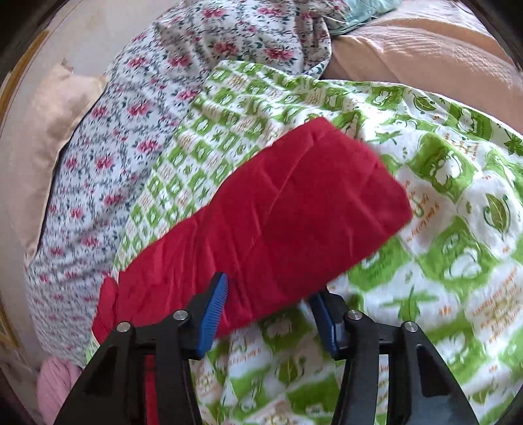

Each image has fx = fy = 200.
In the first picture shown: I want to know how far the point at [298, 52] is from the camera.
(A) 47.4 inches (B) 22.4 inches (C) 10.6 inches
C
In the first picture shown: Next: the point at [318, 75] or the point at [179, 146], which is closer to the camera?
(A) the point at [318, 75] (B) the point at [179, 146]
A
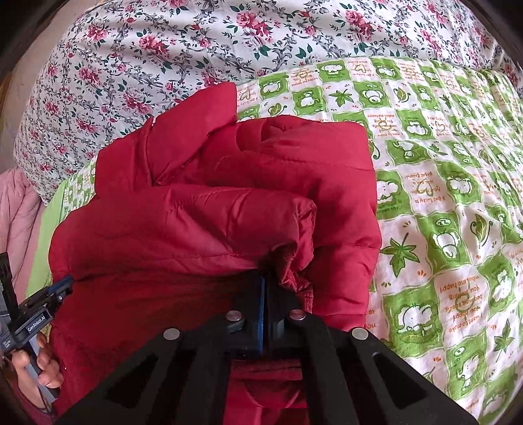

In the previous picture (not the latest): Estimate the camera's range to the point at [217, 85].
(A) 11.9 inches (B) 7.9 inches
A
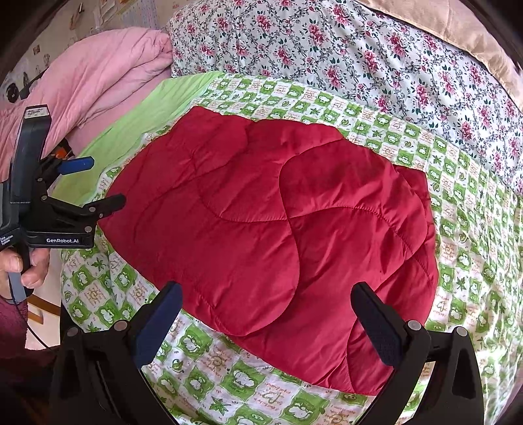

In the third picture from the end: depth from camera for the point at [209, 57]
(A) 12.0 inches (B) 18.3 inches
A
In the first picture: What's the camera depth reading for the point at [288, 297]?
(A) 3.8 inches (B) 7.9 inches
A
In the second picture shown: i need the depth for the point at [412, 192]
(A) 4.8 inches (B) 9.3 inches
A
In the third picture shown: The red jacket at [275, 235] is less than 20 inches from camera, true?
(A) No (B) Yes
B
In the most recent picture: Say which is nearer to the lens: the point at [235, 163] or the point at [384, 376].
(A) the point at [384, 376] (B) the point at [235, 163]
A
